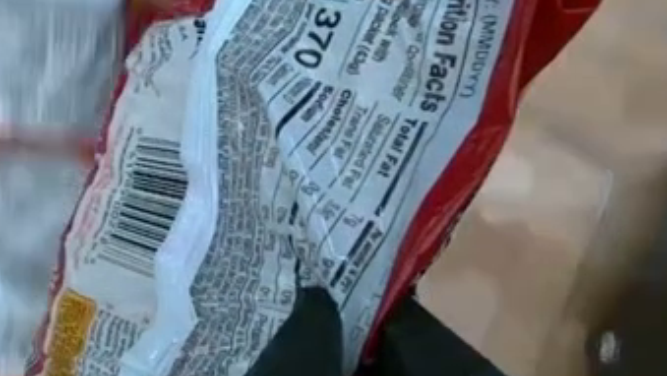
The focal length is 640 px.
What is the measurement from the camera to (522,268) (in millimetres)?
308

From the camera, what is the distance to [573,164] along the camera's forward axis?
0.313 meters

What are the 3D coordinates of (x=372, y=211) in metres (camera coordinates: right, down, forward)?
(0.006, 0.004, 0.102)

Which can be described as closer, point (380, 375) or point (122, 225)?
point (380, 375)

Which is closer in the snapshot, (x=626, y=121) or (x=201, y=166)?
(x=201, y=166)

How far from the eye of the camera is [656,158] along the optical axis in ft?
1.049

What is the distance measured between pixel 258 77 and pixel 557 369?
0.247 m

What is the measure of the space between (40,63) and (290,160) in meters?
0.153

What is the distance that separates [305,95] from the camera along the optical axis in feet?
0.378

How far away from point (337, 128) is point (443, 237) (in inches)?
1.08

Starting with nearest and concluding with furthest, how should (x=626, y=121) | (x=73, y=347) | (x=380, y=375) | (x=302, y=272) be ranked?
(x=380, y=375)
(x=302, y=272)
(x=73, y=347)
(x=626, y=121)

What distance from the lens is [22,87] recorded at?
8.77 inches

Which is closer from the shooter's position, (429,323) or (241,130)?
(429,323)

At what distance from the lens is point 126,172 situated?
13.7 centimetres

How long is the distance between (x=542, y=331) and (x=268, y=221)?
0.233m

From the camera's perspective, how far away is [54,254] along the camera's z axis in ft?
0.765

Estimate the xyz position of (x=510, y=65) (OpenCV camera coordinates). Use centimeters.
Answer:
(2.7, -1.9, 10.1)

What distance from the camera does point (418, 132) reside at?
0.104m

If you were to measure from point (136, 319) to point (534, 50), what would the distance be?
8.6cm

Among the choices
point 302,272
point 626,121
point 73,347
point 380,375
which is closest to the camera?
point 380,375

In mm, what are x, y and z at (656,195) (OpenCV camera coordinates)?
(155, 4, 319)

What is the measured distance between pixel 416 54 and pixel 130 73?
0.073m

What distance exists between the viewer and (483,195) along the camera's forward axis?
30.5 centimetres
